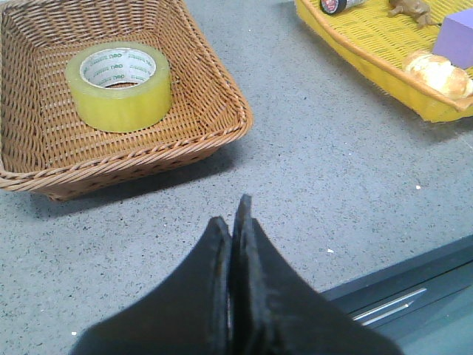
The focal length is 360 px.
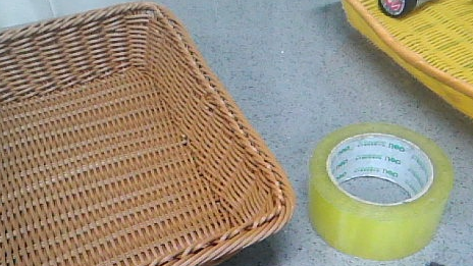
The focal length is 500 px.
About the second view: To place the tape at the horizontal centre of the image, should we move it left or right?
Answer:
Left
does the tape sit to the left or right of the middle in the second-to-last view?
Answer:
Left
